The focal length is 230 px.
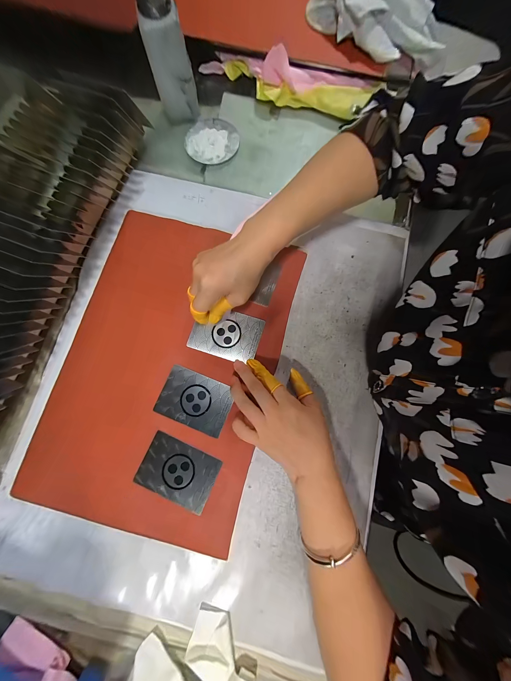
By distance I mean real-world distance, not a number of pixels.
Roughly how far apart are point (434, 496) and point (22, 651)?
434 mm

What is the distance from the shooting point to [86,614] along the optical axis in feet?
0.806

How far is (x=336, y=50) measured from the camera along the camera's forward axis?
0.355 m

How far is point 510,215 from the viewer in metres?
0.147

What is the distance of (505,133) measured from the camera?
15.4 cm

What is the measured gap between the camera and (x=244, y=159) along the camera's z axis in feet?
1.193

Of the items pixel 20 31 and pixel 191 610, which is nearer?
pixel 191 610

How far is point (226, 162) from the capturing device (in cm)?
35.7

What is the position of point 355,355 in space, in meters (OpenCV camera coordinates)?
(0.130, 0.020, 0.299)

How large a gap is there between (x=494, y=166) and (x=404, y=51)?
36.6cm

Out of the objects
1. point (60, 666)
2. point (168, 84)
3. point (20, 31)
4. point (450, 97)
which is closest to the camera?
point (450, 97)

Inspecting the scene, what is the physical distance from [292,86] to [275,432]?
1.700 ft

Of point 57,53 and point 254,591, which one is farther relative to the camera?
point 57,53

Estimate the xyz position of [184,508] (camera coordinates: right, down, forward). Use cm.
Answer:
(-8.0, 19.0, 25.8)

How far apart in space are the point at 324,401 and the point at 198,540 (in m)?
0.214

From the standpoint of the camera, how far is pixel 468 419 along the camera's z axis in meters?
0.148

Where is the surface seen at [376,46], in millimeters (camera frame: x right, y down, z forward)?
(183, -443, 345)

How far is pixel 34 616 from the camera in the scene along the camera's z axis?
25.2cm

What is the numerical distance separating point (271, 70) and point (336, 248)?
30.7 cm

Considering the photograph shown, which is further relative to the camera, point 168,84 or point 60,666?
point 168,84

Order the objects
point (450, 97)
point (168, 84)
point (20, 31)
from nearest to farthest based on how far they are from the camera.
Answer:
point (450, 97)
point (168, 84)
point (20, 31)

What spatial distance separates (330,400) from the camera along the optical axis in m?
0.291

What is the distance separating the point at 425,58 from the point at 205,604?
2.625 feet
